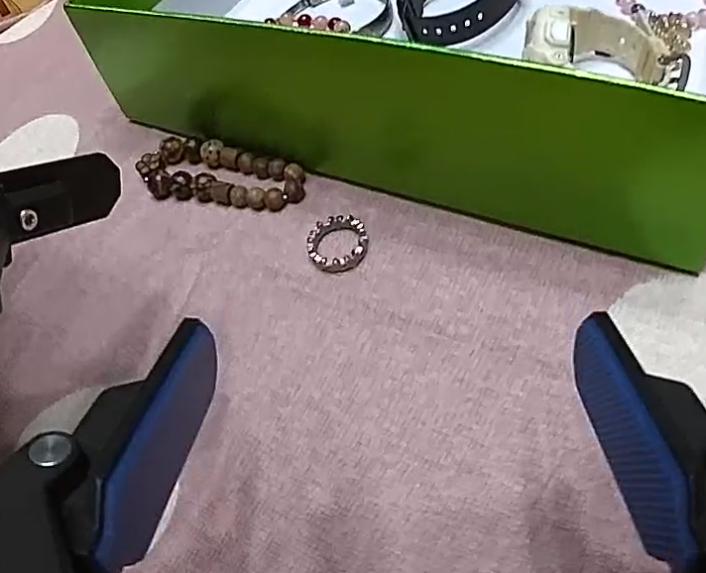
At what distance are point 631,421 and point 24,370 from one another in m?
0.222

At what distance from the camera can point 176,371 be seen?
0.106m

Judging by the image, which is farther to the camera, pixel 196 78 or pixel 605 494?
pixel 196 78

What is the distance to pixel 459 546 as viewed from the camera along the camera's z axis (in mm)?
159

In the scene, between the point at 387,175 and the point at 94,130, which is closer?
the point at 387,175

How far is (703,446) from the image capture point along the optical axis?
7.8cm

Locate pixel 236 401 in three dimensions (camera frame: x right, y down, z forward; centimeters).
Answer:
(-3.9, 3.9, 19.9)

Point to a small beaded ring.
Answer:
(337,241)

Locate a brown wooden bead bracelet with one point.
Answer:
(222, 169)

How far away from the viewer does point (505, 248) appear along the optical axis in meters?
0.207

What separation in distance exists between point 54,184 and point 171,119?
0.131 m

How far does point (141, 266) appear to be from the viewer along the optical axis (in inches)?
9.41

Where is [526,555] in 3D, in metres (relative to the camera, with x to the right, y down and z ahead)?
(0.045, 0.076, 0.153)

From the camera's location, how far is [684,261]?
17.8 centimetres

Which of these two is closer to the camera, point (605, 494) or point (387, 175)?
point (605, 494)

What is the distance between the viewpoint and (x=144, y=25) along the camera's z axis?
21.3 centimetres

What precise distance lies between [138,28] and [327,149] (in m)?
0.092

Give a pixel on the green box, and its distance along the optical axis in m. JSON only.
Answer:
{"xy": [408, 128], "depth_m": 0.190}

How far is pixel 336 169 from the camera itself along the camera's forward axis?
23.2 cm

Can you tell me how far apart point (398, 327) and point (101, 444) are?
127 millimetres
